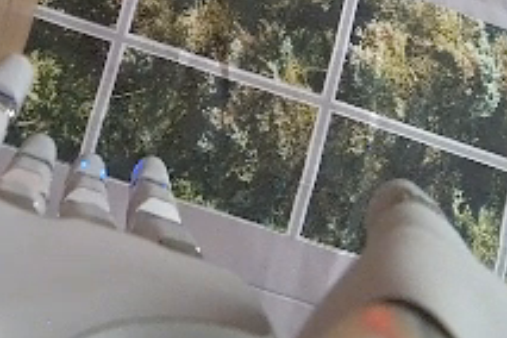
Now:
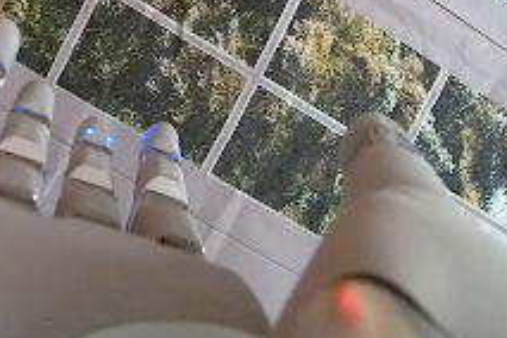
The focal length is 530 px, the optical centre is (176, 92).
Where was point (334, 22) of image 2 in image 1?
[402, 18]
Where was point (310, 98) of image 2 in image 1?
[397, 114]
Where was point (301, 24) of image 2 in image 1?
[364, 30]
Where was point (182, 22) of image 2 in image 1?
[225, 60]
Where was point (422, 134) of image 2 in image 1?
out of view
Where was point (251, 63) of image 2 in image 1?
[317, 88]
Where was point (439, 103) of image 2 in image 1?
out of view
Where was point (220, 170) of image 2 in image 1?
[311, 229]
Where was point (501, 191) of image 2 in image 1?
out of view
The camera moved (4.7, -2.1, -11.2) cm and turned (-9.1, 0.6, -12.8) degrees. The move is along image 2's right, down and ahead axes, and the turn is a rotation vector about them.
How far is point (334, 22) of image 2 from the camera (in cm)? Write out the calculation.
In image 1: (402, 18)
Lens distortion: small, but non-square pixels can throw off triangulation
Depth by eye ≈ 60.6 cm
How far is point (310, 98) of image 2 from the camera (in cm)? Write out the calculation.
In image 1: (397, 114)
Lens distortion: small
With the camera's turn undone = (397, 114) rotated by (9.1, -0.6, 12.8) degrees = (389, 78)
Disparity in x = 389 - 310 = 79 px
Pixels from centre = 389 - 176 = 213 px
Depth = (focal length * move right - pixels from centre * move ahead) / disparity = (530 * 4.7 - 213 * (-11.2)) / 79 = (2491 - (-2385.6)) / 79 = 4876.6 / 79 = 61.7 cm
